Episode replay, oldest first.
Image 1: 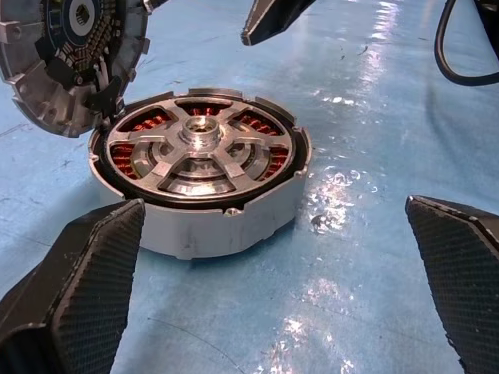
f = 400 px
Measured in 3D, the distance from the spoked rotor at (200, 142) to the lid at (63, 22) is 2.7 inches.
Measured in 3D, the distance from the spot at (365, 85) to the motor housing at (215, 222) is 8.3 inches.
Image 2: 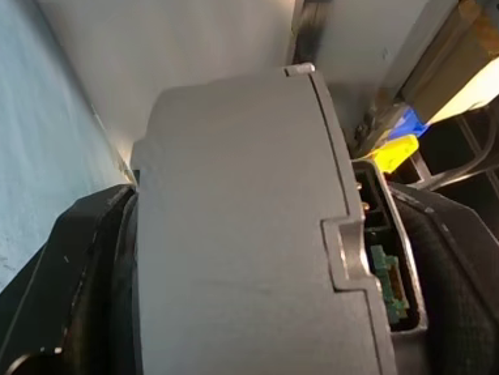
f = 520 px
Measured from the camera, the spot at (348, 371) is 2.5 inches away.
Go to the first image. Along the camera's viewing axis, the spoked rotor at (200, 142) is 6.8 inches out.
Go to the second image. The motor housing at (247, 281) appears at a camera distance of 2.7 inches.
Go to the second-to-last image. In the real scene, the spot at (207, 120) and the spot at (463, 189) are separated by 5.4 inches, point to point.
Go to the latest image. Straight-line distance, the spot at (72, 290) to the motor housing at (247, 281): 0.9 inches.
